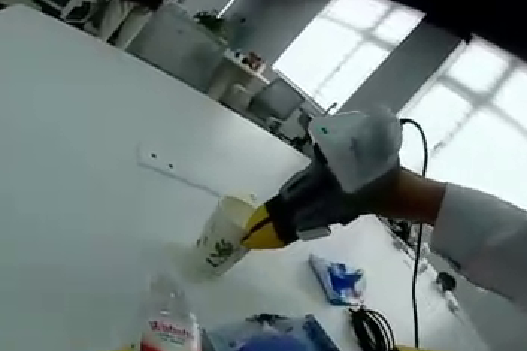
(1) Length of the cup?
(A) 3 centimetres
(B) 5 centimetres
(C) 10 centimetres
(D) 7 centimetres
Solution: C
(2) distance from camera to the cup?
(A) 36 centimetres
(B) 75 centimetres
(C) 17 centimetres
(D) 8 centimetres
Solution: A
